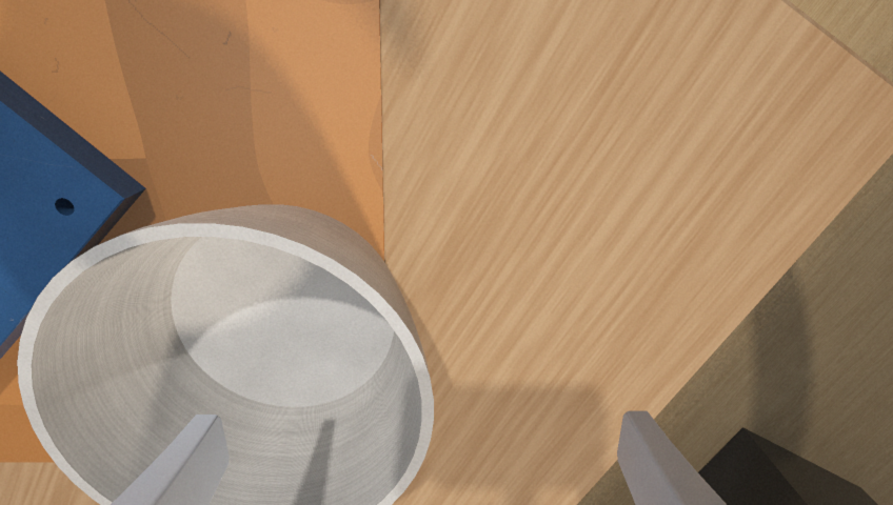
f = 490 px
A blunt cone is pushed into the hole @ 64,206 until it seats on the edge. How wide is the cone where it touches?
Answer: 0.6 centimetres
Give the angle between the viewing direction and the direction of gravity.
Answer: 22°
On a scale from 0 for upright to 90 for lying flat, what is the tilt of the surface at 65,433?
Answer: 7°
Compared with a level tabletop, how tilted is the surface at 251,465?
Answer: 78°
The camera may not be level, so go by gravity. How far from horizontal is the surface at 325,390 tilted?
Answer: 0°
